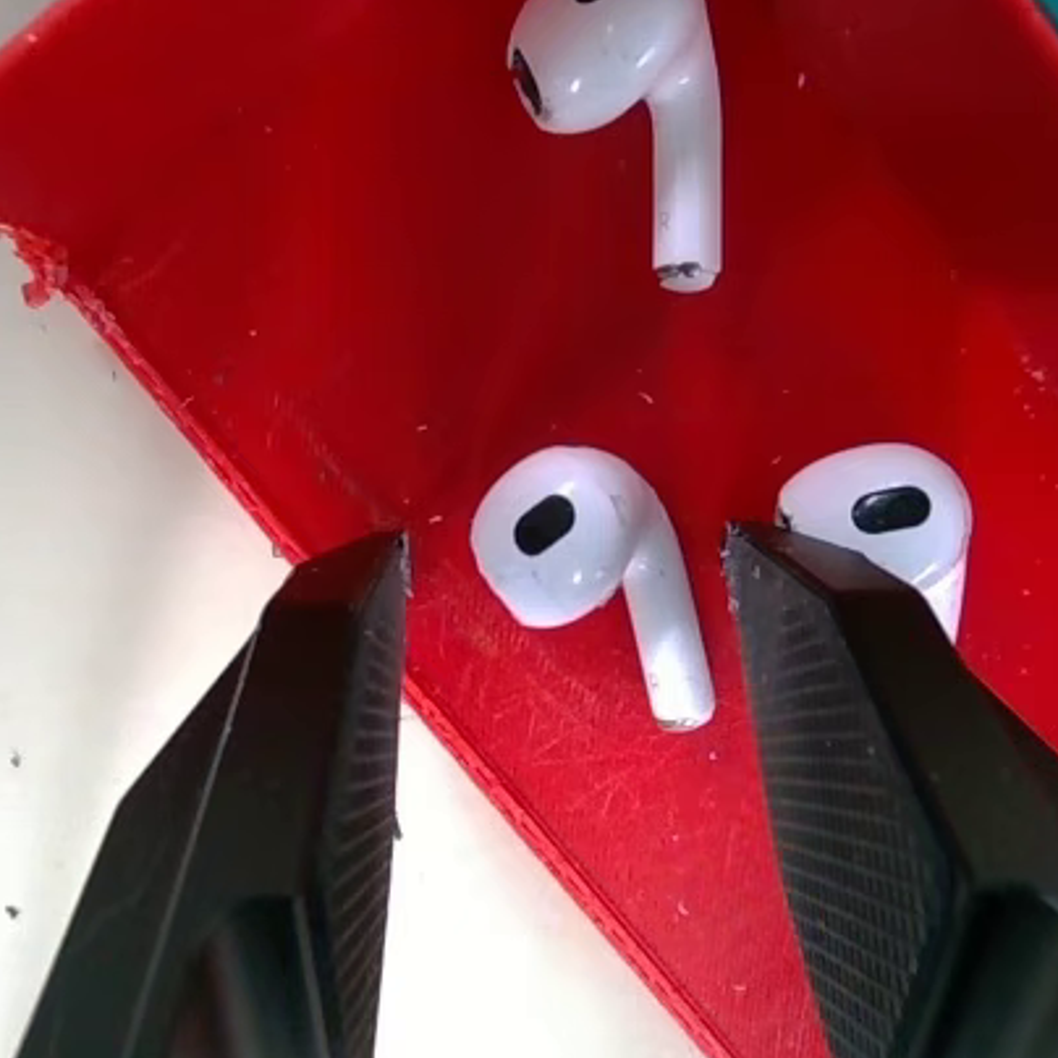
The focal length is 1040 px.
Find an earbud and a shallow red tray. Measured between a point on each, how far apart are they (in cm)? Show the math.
Earbud: at (569, 527), depth: about 10.7 cm
Shallow red tray: at (260, 147), depth: about 10.8 cm
Gap across the image: about 5.1 cm
Depth gap = 10.8 - 10.7 = 0.1 cm
Straight-line distance = sqrt(gap across the image^2 + depth gap^2) = sqrt(5.1^2 + 0.1^2) = 5.1 cm
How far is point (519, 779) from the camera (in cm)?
11.6
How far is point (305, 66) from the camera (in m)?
0.107
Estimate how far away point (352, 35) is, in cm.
10.7
